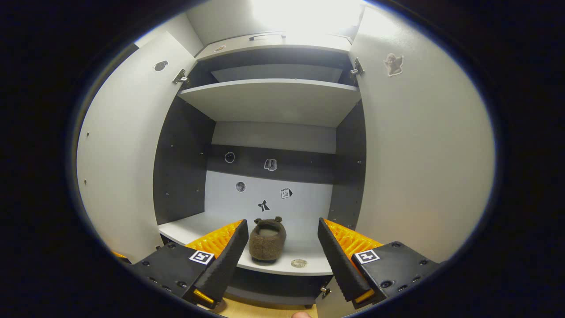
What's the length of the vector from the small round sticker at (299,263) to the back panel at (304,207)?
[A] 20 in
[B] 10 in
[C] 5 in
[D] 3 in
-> B
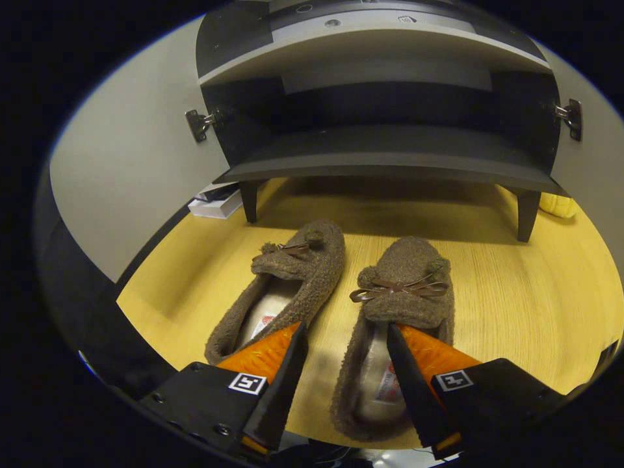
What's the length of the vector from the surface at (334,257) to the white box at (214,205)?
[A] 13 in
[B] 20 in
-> A
